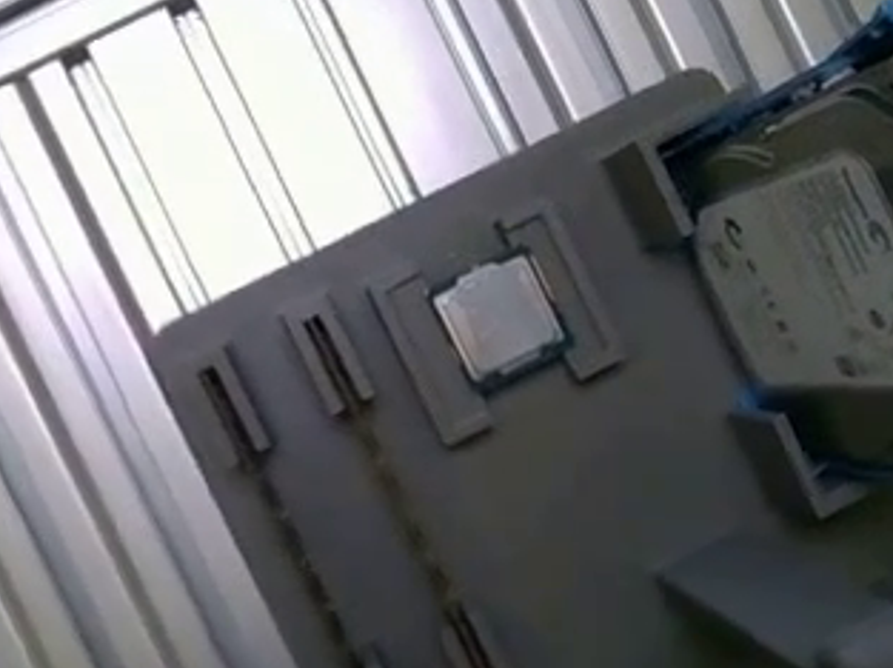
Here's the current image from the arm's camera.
I'd like to know the width of the small square silver processor chip. Round it. 3 cm
Looking at this photo, what's the depth of the small square silver processor chip? Round it. 36 cm
